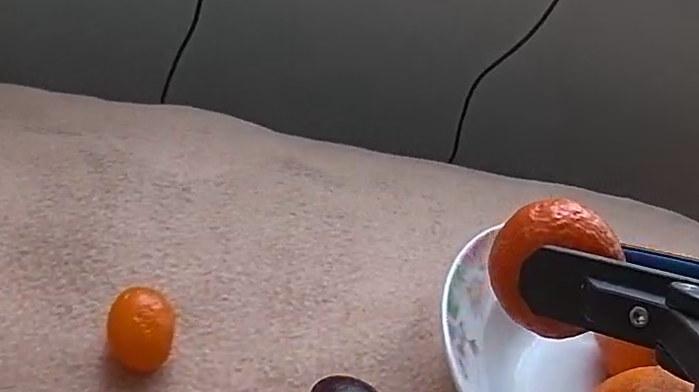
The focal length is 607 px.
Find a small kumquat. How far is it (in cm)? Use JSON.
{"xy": [139, 328], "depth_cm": 18.6}
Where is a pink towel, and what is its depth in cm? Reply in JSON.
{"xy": [14, 215], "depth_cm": 22.3}
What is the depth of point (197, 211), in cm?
25.6
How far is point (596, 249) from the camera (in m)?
0.160
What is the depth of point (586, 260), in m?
0.144
